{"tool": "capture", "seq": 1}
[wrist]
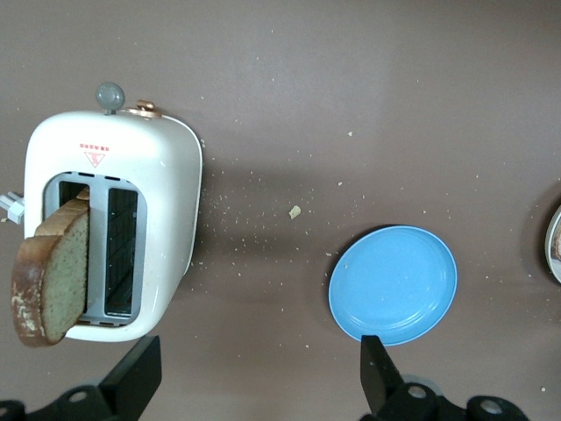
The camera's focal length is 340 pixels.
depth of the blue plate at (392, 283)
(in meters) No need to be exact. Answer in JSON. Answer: {"result_m": 0.52}
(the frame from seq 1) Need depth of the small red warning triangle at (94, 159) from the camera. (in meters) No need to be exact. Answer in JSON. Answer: {"result_m": 0.29}
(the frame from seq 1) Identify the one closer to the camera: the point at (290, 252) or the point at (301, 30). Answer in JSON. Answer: {"result": "point at (301, 30)"}
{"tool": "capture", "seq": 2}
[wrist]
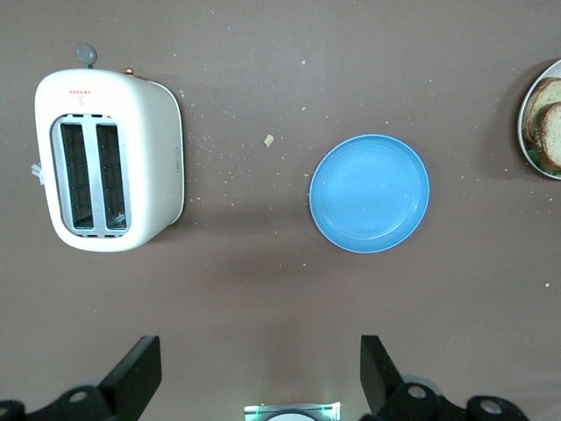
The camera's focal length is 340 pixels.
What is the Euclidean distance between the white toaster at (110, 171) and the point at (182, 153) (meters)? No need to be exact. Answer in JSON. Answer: {"result_m": 0.13}
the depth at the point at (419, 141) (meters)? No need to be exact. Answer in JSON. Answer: {"result_m": 0.56}
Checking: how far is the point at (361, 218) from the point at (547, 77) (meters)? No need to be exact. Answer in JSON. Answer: {"result_m": 0.36}
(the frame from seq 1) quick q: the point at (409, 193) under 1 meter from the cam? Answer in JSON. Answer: {"result": true}
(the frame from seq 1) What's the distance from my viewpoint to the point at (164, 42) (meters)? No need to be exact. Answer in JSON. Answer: {"result_m": 0.41}
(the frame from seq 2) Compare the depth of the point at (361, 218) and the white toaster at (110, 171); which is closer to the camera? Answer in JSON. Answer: {"result": "white toaster at (110, 171)"}
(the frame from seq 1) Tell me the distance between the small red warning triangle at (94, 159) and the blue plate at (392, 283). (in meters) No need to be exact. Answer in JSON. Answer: {"result_m": 0.43}
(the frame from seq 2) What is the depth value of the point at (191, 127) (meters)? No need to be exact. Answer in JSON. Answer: {"result_m": 0.55}
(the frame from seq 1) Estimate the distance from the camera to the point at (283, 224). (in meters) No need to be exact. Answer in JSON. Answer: {"result_m": 0.49}
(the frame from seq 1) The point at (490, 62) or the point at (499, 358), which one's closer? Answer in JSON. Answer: {"result": "point at (490, 62)"}
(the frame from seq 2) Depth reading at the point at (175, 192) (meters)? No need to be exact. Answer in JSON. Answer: {"result_m": 0.50}
